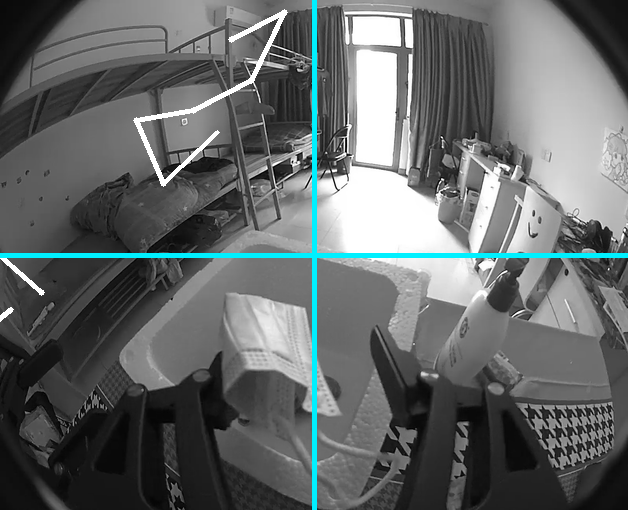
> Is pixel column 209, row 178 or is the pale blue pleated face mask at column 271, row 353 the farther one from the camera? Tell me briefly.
Pixel column 209, row 178, by depth.
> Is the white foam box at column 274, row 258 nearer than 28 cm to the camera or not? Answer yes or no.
yes
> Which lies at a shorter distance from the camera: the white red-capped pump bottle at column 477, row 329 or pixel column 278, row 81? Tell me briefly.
Going with the white red-capped pump bottle at column 477, row 329.
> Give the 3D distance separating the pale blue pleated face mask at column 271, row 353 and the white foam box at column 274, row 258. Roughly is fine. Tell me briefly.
Around 14 cm.
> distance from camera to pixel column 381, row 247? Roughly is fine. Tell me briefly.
180 cm, roughly.
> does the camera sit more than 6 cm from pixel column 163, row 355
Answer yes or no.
yes
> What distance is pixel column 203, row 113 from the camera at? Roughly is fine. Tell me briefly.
Approximately 219 cm.
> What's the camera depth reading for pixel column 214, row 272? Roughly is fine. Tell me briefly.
Its depth is about 18 cm.
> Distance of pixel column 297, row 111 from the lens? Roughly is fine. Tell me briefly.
It's roughly 309 cm from the lens.
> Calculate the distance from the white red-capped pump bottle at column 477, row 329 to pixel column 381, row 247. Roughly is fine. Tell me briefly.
Best guess: 168 cm.
